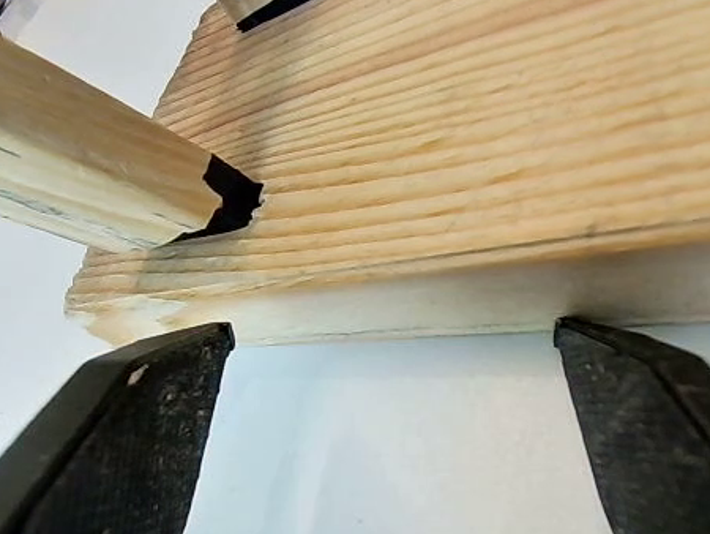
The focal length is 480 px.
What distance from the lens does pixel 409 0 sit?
14.3 centimetres

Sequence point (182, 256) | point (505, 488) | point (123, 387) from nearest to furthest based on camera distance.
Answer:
point (123, 387) < point (505, 488) < point (182, 256)

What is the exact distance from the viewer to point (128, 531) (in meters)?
0.06

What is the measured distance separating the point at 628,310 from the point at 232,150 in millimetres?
117

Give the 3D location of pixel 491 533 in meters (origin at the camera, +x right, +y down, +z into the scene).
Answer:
(0.026, 0.052, 0.088)

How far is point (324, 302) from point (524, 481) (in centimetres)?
5.7

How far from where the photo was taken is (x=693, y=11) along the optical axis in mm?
89

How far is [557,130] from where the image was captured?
0.299ft

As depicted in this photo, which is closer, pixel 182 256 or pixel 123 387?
pixel 123 387

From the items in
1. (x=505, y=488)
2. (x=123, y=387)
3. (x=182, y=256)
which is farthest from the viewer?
(x=182, y=256)

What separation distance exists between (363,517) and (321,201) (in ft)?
0.24

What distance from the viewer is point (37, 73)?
0.09 metres

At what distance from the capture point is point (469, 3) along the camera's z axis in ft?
0.42

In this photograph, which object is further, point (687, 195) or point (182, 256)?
point (182, 256)

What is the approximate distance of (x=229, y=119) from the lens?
0.536ft

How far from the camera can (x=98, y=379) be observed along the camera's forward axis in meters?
0.07

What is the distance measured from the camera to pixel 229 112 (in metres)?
0.17

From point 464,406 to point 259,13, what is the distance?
0.16m

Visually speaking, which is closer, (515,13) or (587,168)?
(587,168)

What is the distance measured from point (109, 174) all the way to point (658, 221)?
0.10 meters

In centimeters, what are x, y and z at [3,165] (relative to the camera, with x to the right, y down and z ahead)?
(-6.6, -1.9, 9.5)

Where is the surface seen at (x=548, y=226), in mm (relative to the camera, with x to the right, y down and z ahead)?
(33, -7, 81)
